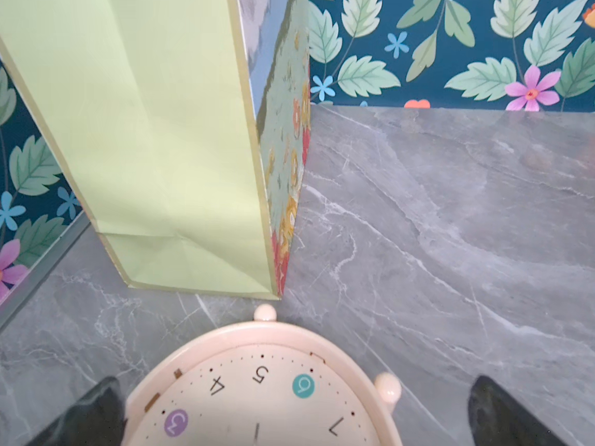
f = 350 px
How far is the spot at (187, 235) from where the picture was taken? No need to be exact. Spell it out.
Answer:
twenty-one centimetres
Compared with the spot at (481, 385), is the spot at (589, 343) closer to the camera?
Answer:
no
In this image, which is closer: the spot at (136, 352) or the spot at (561, 125)?
Answer:
the spot at (136, 352)
how far away is the spot at (126, 16) from the spot at (561, 125)
No need to be exact. Spell it out.
Answer:
forty-three centimetres
Can you see whether the spot at (554, 191) or the spot at (126, 16) is farther from the camera?
Answer:
the spot at (554, 191)
